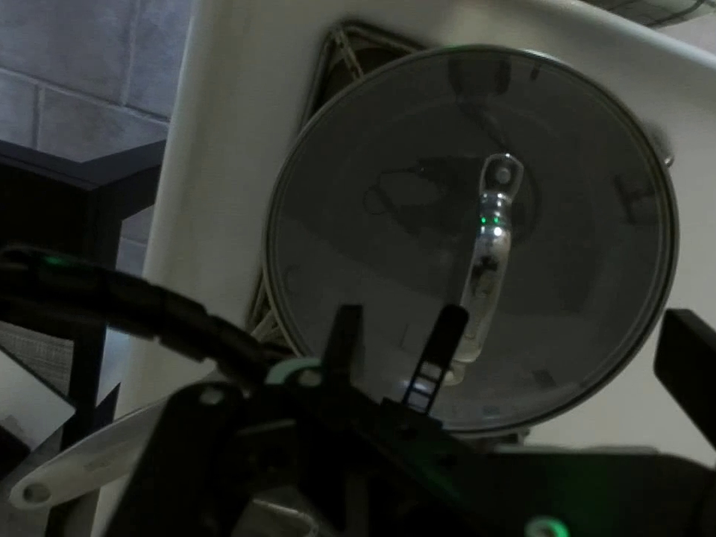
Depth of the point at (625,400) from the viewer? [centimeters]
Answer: 39.3 centimeters
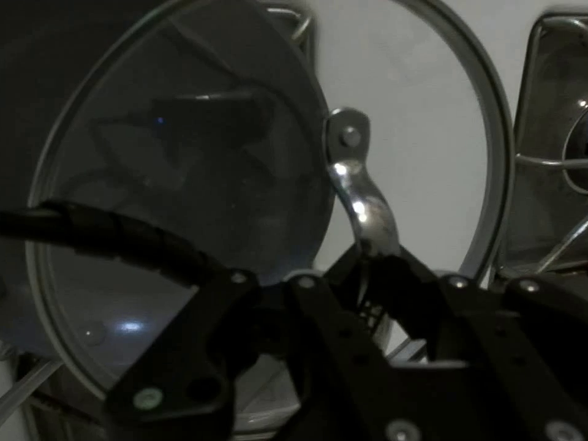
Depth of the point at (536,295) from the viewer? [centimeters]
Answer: 12.1 centimeters
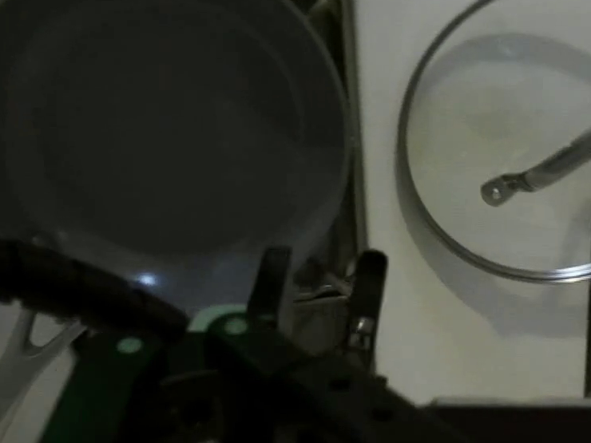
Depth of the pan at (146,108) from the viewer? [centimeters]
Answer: 35.6 centimeters
